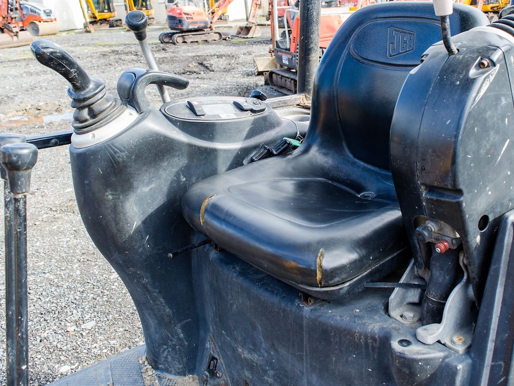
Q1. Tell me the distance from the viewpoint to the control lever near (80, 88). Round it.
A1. 1.4 m

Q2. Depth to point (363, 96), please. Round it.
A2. 1.6 m

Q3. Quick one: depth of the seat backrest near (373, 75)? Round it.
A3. 1.6 m

